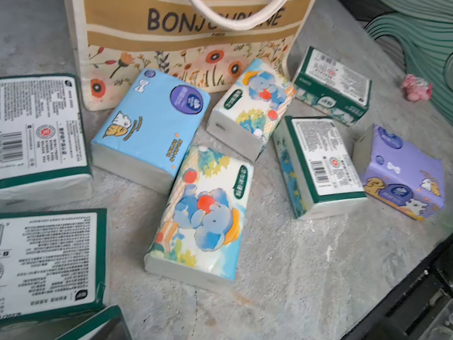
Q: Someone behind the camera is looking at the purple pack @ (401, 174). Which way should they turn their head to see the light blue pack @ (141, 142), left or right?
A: left
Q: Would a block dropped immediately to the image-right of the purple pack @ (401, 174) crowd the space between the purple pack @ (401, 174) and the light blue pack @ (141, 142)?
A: no
